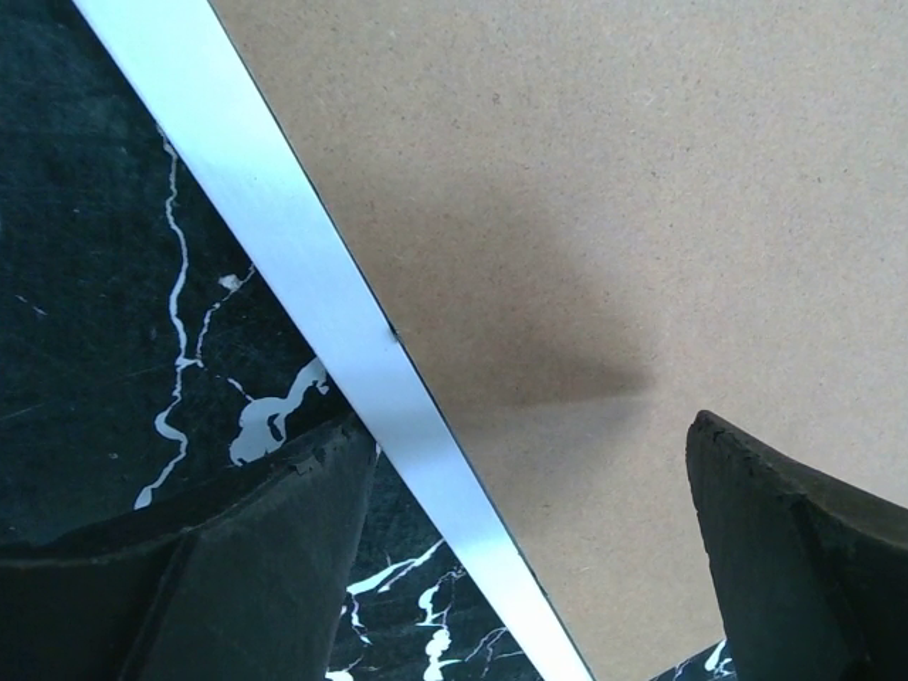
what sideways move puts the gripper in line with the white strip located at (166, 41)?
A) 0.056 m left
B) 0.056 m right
A
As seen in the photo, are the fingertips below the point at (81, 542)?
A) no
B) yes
A
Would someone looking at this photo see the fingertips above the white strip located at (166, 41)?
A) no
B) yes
A
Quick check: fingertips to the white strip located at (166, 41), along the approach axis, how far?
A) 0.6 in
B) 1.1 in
A
